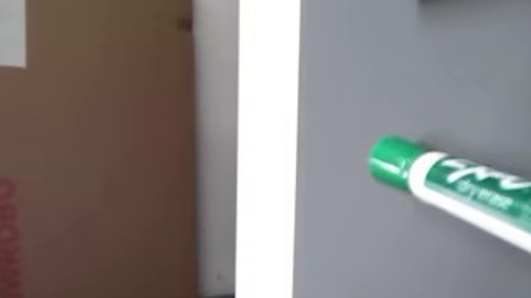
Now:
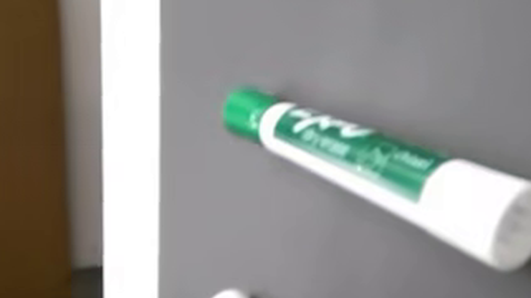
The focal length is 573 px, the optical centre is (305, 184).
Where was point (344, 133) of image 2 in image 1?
[504, 185]
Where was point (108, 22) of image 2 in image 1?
[246, 70]
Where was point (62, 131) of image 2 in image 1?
[194, 168]
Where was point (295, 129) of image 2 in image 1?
[449, 180]
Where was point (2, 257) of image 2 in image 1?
[140, 285]
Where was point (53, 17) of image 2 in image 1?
[190, 64]
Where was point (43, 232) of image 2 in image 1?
[176, 262]
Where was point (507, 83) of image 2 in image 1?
out of view
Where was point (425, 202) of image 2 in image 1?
out of view
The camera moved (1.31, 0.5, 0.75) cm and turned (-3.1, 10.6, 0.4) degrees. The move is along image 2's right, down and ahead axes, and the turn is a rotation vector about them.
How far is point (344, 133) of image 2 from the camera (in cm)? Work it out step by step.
Same point in image 1: (504, 185)
Lens distortion: small
Without the rotation = (504, 185) rotated by (3.1, -10.6, -0.4) degrees = (391, 154)
Disparity in x = 391 − 344 = 47 px
Pixels from centre = 391 − 305 = 86 px
Depth = (focal length × move right − pixels from centre × move ahead) ÷ disparity = (573 × 1.31 − 86 × 0.75) ÷ 47 = (750.63 − 64.5) ÷ 47 = 686.13 ÷ 47 = 14.6 cm
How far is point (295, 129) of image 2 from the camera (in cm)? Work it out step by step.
Same point in image 1: (449, 180)
Lens distortion: small
Without the rotation = (449, 180) rotated by (3.1, -10.6, -0.4) degrees = (340, 149)
Disparity in x = 340 − 295 = 45 px
Pixels from centre = 340 − 305 = 35 px
Depth = (focal length × move right − pixels from centre × move ahead) ÷ disparity = (573 × 1.31 − 35 × 0.75) ÷ 45 = (750.63 − 26.25) ÷ 45 = 724.38 ÷ 45 = 16.1 cm
